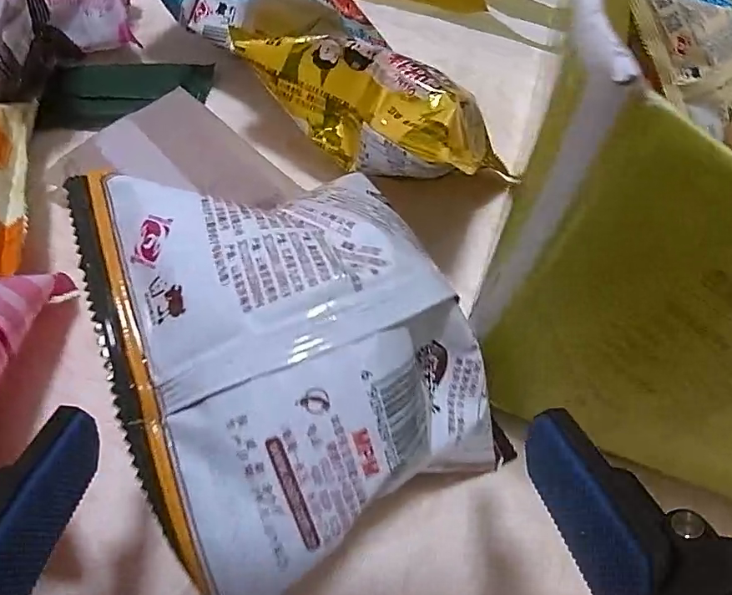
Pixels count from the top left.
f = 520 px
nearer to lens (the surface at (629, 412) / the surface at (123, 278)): the surface at (123, 278)
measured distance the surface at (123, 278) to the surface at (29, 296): 6.9 centimetres
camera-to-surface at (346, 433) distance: 10.6 centimetres
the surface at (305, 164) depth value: 22.2 centimetres
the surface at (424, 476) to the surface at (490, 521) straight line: 2.8 centimetres
